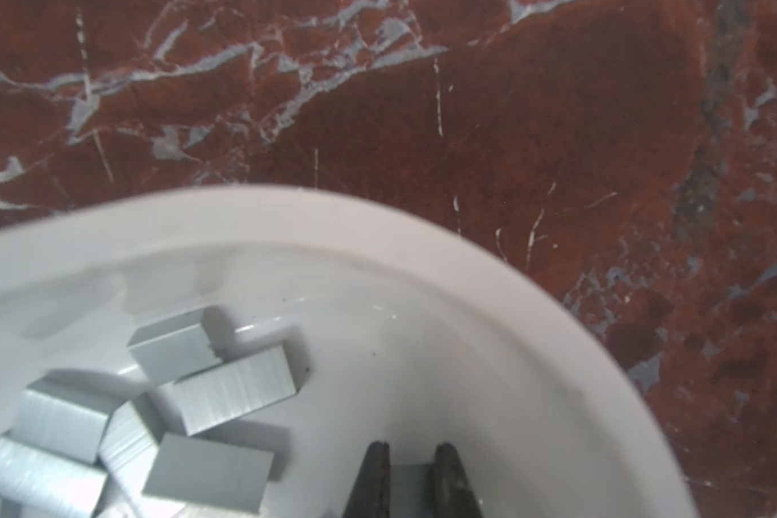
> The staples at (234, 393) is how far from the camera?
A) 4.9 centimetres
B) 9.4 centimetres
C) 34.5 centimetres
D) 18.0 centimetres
B)
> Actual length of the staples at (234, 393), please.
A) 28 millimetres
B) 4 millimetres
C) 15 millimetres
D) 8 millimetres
A)
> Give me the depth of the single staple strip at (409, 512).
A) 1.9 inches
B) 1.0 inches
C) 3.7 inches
C)
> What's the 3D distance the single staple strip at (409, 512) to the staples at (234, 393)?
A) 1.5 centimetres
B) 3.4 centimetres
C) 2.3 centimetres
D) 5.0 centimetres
D)
